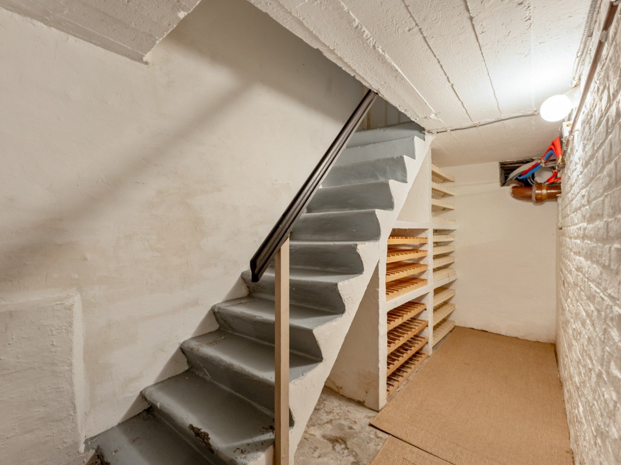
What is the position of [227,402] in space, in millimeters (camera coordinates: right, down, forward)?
(-417, 863, 1455)

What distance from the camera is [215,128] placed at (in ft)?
6.20

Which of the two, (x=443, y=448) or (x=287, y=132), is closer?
(x=443, y=448)

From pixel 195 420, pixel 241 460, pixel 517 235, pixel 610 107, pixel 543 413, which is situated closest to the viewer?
pixel 610 107

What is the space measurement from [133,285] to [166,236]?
1.02 ft

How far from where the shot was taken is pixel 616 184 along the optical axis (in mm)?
818

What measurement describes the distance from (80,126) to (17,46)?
339mm

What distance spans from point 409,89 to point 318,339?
165cm

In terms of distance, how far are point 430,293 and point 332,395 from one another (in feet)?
4.50

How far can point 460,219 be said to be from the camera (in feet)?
12.5

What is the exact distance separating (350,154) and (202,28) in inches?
62.2

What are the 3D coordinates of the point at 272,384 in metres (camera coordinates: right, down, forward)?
(-0.17, 0.69, 1.30)

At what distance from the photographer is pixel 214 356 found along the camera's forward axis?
5.11 ft

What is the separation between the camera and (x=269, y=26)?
7.42 ft

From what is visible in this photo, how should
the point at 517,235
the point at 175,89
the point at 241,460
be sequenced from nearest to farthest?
1. the point at 241,460
2. the point at 175,89
3. the point at 517,235

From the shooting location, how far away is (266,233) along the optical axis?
2209mm

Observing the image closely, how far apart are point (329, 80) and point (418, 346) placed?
272cm

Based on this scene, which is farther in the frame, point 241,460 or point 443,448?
point 443,448

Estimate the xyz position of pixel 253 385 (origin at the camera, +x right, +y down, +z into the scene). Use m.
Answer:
(-0.27, 0.74, 1.38)

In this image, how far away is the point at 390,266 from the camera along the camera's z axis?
280 centimetres

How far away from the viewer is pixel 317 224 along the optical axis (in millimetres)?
2183

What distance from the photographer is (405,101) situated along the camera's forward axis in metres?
2.04

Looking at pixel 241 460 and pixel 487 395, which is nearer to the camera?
pixel 241 460
